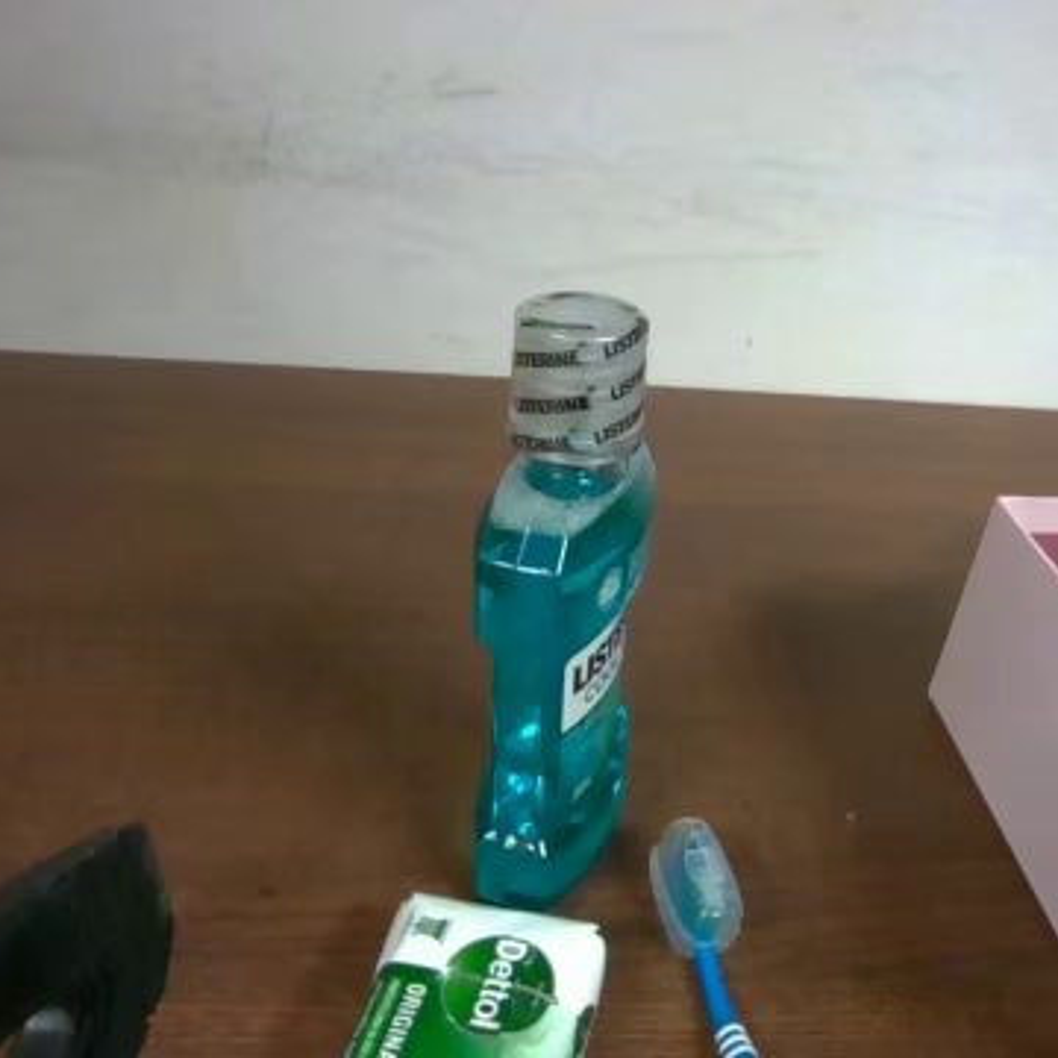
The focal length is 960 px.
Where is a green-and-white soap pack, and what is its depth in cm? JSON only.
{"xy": [489, 980], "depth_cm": 22.9}
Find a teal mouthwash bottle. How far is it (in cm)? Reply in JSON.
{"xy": [565, 518], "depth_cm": 22.1}
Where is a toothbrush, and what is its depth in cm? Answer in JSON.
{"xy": [689, 871], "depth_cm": 27.7}
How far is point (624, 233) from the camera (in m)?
0.58
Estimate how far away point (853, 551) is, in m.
0.48
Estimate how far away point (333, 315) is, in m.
0.59
